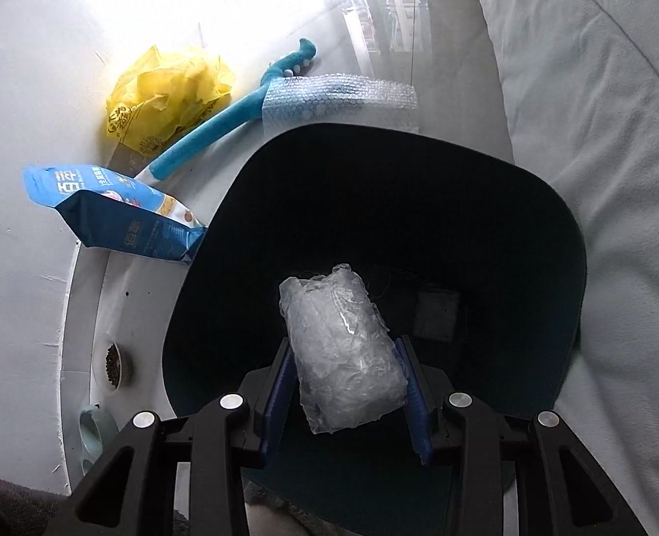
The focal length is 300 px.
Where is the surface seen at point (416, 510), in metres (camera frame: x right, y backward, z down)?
(0.048, -0.129, 0.141)

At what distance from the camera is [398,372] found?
0.093m

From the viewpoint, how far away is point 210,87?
56.8 centimetres

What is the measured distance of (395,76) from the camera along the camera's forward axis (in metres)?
0.524

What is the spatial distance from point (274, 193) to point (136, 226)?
1.077ft

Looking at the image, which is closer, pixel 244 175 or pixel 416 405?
pixel 416 405

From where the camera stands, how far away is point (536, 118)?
16.9 cm

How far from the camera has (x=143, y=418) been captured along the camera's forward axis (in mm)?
66

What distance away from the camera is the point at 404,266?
37.9 centimetres

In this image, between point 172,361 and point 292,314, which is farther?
point 172,361

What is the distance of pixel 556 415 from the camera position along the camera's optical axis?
61mm

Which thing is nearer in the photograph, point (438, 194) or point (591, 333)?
point (591, 333)

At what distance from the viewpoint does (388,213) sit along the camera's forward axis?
0.789ft

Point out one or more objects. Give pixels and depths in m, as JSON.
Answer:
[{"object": "dark teal bin", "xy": [267, 208], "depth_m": 0.211}]

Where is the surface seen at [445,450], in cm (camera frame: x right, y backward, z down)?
(2.8, -6.2, 4.6)

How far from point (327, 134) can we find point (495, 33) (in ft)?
0.902

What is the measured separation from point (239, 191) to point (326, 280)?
0.105m

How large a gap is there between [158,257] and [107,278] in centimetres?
30.9
